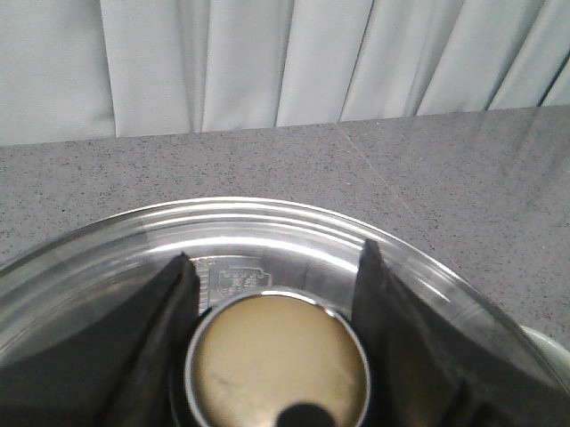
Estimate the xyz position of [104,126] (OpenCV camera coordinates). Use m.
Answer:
(-0.192, -0.071, 0.467)

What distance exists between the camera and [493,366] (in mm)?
74

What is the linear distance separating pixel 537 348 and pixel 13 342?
19.7cm

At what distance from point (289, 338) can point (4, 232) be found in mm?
346

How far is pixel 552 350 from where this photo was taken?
19.8 cm

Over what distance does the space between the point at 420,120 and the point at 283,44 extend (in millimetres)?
245

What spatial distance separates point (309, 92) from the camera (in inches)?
21.30

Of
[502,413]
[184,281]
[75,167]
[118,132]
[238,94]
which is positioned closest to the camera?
[502,413]

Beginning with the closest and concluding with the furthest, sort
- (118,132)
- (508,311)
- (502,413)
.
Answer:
(502,413) → (508,311) → (118,132)

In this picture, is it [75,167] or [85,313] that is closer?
[85,313]

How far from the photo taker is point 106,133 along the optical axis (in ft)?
1.552

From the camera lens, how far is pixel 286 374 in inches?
3.60

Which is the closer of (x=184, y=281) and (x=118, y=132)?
(x=184, y=281)

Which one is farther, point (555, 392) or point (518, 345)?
point (518, 345)

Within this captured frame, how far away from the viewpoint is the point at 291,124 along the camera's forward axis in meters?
0.562

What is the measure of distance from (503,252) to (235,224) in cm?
32.5

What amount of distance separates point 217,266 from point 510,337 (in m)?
0.129

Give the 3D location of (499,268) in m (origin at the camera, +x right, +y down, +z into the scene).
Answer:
(0.200, 0.070, 0.413)

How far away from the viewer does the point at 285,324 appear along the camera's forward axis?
10.2 centimetres

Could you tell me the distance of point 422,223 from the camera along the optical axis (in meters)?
0.448

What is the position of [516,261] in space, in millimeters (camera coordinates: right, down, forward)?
(222, 65, 425)

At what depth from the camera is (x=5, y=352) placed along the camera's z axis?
15.8cm

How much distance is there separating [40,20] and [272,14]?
0.217 m
